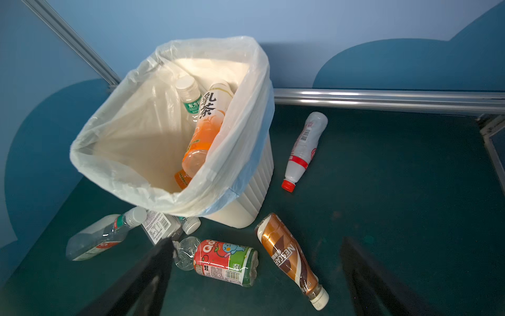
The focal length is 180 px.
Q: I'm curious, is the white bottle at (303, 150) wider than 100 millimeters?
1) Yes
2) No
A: 2) No
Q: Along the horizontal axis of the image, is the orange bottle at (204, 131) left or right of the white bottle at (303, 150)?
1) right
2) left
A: 2) left
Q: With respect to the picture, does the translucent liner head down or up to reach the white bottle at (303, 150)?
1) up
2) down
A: 2) down
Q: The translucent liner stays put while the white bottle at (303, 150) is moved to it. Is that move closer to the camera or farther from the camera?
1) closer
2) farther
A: 1) closer
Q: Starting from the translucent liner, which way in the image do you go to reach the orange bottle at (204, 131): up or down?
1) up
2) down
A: 2) down
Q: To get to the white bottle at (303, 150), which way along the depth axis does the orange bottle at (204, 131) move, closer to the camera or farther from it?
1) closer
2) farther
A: 2) farther
